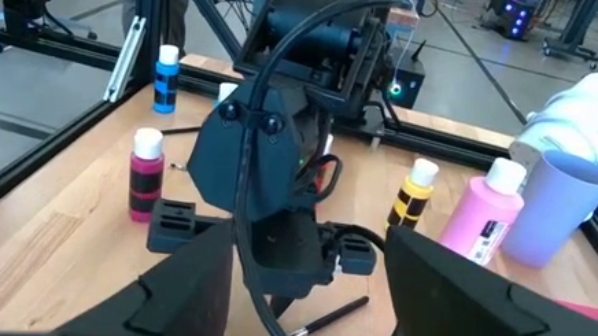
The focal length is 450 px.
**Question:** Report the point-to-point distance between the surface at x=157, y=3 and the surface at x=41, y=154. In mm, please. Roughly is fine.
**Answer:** 317

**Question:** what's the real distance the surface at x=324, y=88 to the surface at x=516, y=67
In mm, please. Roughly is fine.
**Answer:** 5044

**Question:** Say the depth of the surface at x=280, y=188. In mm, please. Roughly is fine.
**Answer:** 246

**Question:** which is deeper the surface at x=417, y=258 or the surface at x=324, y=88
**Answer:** surface at x=324, y=88

